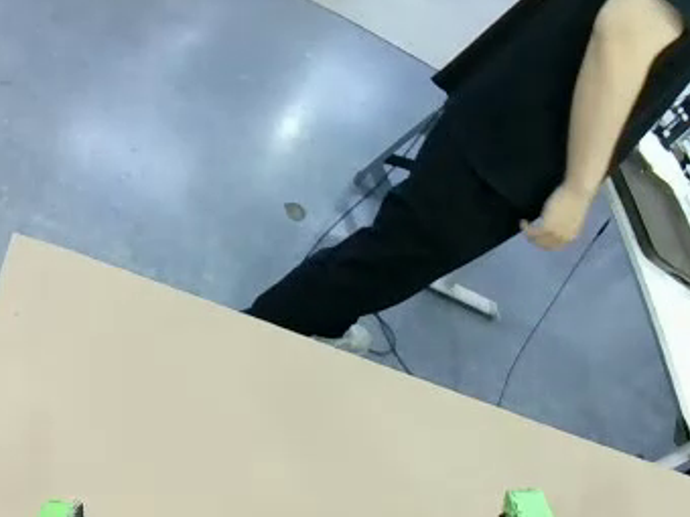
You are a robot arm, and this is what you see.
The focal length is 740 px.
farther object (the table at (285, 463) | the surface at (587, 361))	the surface at (587, 361)
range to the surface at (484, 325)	2.55 meters
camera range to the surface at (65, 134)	1.83 meters
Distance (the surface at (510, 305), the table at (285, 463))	2.24 meters
